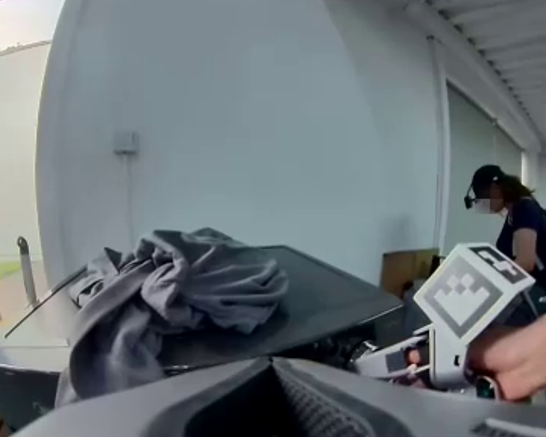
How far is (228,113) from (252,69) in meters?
0.235

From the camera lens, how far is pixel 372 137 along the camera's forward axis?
1152mm

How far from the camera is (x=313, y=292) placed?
364 millimetres

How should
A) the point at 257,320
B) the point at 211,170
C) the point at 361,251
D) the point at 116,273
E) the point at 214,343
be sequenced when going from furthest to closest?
1. the point at 361,251
2. the point at 211,170
3. the point at 116,273
4. the point at 257,320
5. the point at 214,343

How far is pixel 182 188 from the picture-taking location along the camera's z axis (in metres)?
0.849

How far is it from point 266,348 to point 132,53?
1096mm

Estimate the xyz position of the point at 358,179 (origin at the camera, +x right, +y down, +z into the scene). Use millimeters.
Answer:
(438, -205, 1136)

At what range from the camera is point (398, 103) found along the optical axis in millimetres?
1213

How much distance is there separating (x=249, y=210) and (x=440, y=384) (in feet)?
2.829

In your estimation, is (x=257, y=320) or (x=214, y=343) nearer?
(x=214, y=343)

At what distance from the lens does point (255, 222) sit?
95.9cm

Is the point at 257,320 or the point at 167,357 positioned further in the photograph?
the point at 257,320

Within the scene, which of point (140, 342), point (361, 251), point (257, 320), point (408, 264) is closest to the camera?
point (140, 342)

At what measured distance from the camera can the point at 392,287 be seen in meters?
1.265

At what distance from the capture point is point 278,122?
0.963 m

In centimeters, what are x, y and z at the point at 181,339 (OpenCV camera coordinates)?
(-9.9, 12.8, 21.4)

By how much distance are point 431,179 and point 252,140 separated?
1.233 meters

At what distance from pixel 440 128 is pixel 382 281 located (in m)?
1.165

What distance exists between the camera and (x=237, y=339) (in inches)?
8.84

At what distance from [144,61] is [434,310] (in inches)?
44.10

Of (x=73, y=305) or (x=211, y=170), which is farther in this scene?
(x=211, y=170)

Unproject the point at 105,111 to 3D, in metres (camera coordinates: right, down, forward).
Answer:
(-0.625, -0.420, 0.723)

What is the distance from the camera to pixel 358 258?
1177 millimetres
